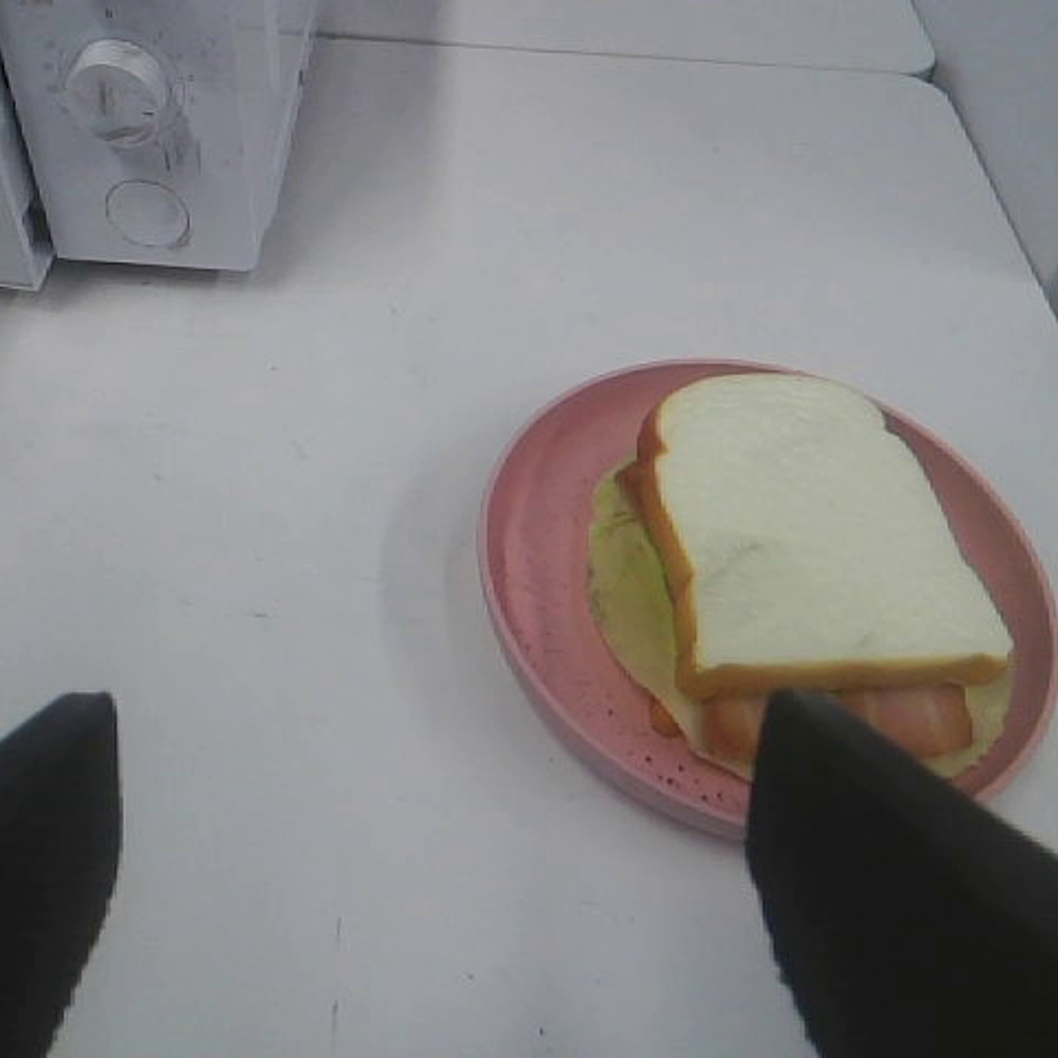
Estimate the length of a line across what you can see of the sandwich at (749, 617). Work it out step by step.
True size ≈ 12.7 cm
Edges: (636, 678), (943, 514)
Apparent size = √((943 − 636)² + (678 − 514)²) = 348 px
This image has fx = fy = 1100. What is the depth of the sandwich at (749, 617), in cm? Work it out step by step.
Distance from the camera = focal length × true size / apparent size = 1100 × 12.7 / 348 = 40.1 cm
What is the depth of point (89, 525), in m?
0.438
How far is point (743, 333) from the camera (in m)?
0.528
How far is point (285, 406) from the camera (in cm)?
48.4
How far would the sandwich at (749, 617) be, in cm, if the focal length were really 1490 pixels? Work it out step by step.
Distance from the camera = focal length × true size / apparent size = 1490 × 12.7 / 348 = 54.4 cm
